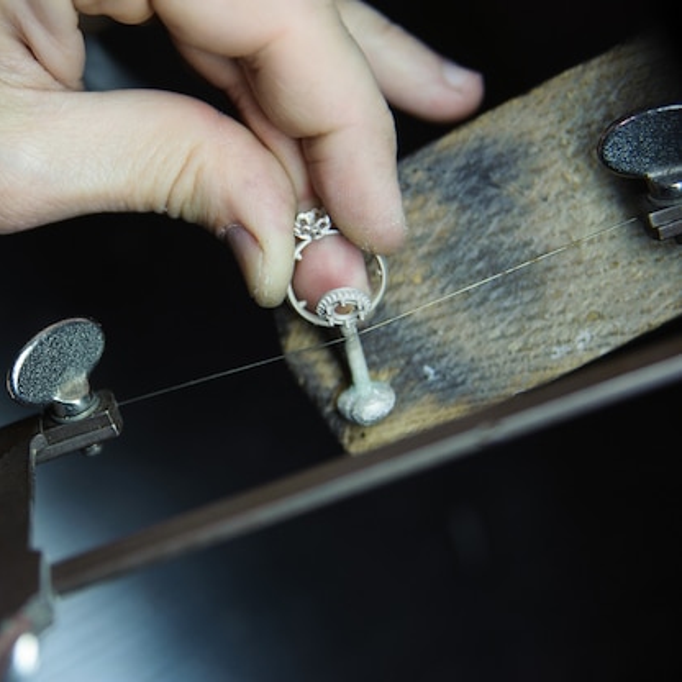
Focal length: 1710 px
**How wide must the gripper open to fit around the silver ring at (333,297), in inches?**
0.8 inches

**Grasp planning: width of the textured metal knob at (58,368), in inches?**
0.8 inches

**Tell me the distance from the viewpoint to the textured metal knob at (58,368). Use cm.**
32.9 centimeters

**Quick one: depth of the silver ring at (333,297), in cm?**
35.0 centimeters

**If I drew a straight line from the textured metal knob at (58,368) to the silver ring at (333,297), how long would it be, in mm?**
61 millimeters

